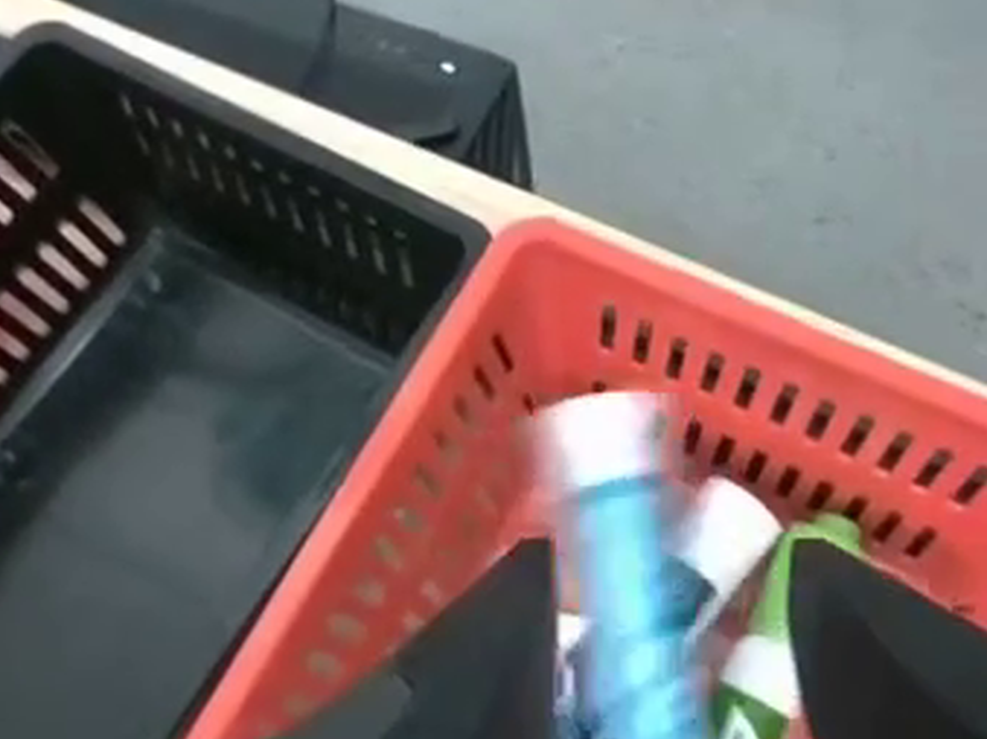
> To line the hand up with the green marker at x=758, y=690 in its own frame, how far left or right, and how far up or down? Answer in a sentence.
Go 19 mm right and 45 mm down.
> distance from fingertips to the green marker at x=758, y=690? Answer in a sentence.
The gap is 61 mm.
